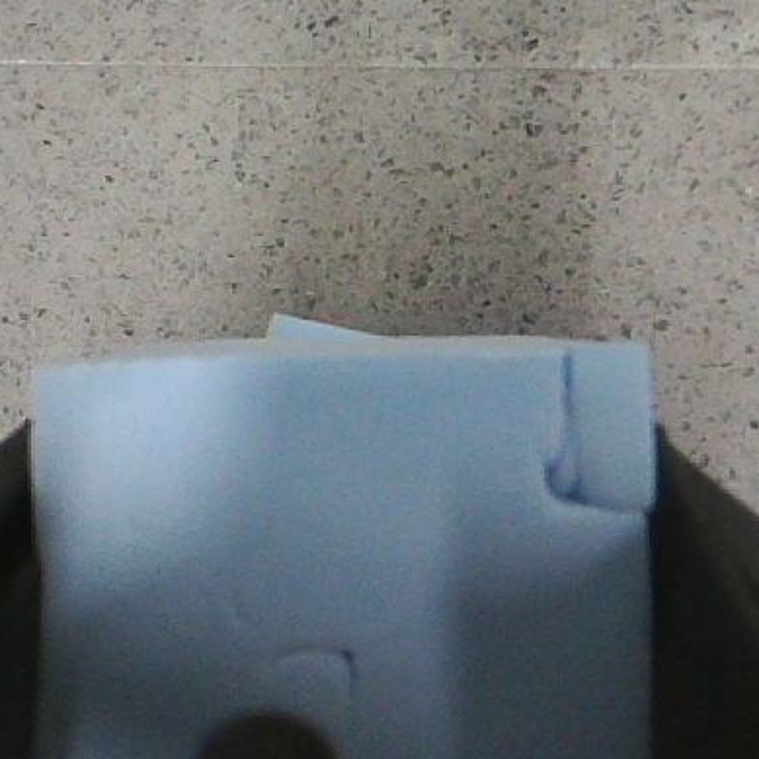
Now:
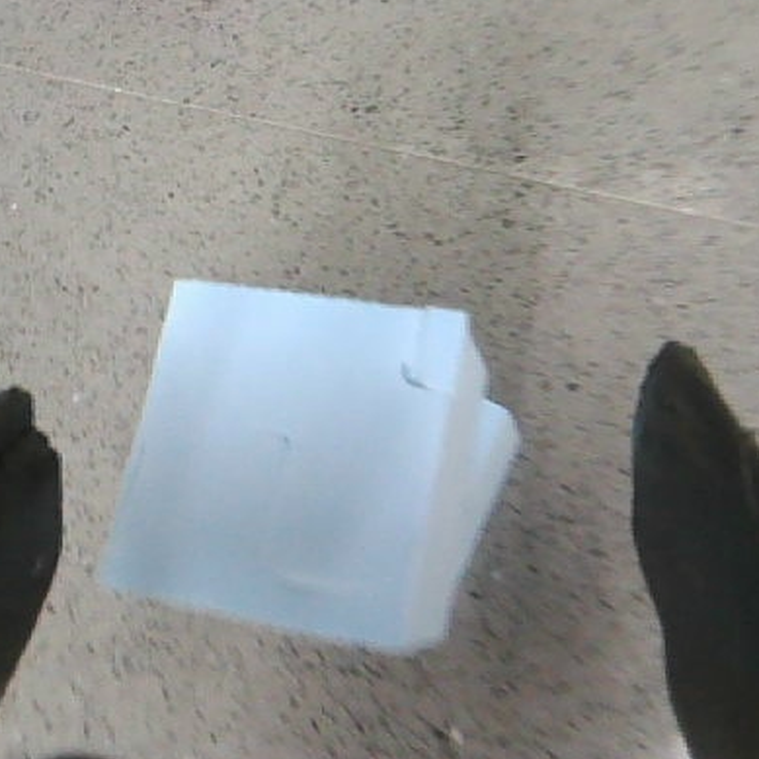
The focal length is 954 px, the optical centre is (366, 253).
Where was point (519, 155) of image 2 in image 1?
[530, 39]
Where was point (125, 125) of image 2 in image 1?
[39, 104]
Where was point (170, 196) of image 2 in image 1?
[109, 180]
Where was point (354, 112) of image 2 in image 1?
[311, 29]
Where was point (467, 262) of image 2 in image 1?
[489, 190]
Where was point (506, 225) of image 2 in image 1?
[531, 132]
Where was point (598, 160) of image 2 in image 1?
[633, 25]
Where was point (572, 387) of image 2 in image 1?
[661, 325]
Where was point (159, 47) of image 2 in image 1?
[61, 0]
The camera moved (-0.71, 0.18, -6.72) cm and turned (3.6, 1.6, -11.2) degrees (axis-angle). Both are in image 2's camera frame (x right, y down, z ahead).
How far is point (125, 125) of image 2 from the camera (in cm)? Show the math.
Match in image 1: (39, 104)
Lens distortion: small
Corrected for the turn = (39, 104) rotated by (-3.6, -1.6, 11.2) degrees = (42, 100)
Shift in x = 42 − 125 = -83 px
Pixels from centre = 42 − 366 = -324 px
Depth = (focal length × move right − pixels from centre × move ahead) / shift = (954 × (-0.71) − (-324) × (-6.72)) / (-83) = (-677.34 − 2177.28) / (-83) = -2854.62 / (-83) = 34.4 cm
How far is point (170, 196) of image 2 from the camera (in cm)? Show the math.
Match in image 1: (109, 180)
Lens distortion: small
Corrected for the turn = (109, 180) rotated by (-3.6, -1.6, 11.2) degrees = (95, 188)
Shift in x = 95 − 170 = -75 px
Pixels from centre = 95 − 366 = -271 px
Depth = (focal length × move right − pixels from centre × move ahead) / shift = (954 × (-0.71) − (-271) × (-6.72)) / (-75) = (-677.34 − 1821.12) / (-75) = -2498.46 / (-75) = 33.3 cm
